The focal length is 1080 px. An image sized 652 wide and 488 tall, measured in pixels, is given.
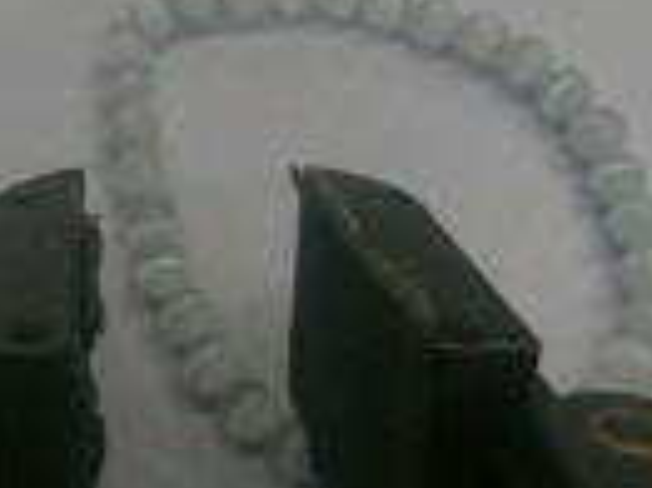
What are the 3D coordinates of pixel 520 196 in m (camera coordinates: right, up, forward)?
(0.021, 0.005, 0.131)

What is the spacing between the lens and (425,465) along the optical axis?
0.251 feet

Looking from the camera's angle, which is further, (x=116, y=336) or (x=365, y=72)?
(x=365, y=72)

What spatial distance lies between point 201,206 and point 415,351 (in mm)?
51

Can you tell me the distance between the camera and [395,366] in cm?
8.0

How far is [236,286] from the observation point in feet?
0.389

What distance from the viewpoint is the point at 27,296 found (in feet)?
0.251

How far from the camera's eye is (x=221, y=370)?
111 millimetres

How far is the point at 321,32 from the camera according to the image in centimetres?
13.7

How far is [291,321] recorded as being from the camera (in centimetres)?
11.3

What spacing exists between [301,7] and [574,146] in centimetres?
3.7

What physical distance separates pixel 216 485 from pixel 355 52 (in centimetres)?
5.8

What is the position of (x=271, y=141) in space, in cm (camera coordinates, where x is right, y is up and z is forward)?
(-0.7, 1.2, 12.8)

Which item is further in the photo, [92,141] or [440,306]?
[92,141]

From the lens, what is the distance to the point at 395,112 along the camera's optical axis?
5.25 inches

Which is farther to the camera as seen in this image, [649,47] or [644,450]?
[649,47]
